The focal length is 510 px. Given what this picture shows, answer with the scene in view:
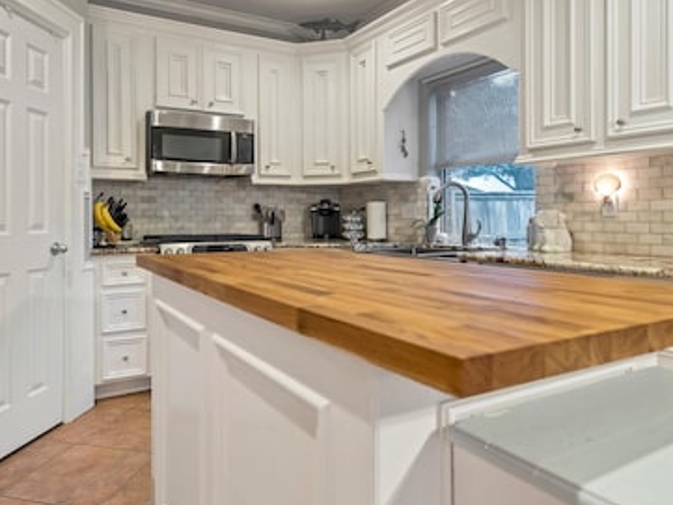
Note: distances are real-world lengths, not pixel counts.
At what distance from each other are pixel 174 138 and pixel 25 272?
1.45 meters

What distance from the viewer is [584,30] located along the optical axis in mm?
2313

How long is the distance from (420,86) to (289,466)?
3.48 m

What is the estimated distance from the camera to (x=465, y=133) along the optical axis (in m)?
3.61

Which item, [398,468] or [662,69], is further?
[662,69]

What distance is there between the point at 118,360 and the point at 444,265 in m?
2.39

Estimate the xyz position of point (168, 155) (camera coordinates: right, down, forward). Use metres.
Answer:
(-1.16, -0.67, 3.42)

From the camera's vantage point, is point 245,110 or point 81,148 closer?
point 81,148

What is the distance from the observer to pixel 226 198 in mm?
4036

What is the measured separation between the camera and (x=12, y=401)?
231 centimetres

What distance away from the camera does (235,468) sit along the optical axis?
3.31 ft

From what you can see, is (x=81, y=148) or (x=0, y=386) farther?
(x=81, y=148)

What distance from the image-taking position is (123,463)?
229 cm

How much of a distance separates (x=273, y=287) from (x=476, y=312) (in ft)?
1.16

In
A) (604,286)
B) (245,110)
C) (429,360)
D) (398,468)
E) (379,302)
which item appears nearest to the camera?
(429,360)

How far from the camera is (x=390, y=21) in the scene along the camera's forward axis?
3.41m

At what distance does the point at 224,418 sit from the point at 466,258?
1.80 m

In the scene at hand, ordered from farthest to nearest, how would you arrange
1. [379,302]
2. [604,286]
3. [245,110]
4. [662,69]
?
[245,110] → [662,69] → [604,286] → [379,302]

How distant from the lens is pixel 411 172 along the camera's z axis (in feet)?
12.6

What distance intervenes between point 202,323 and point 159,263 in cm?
26

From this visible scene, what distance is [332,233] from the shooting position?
4.40 metres

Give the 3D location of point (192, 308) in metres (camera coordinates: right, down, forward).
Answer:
(-0.35, 0.13, 1.24)

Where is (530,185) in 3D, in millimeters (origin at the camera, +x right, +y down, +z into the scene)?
(1154, -412, 3127)
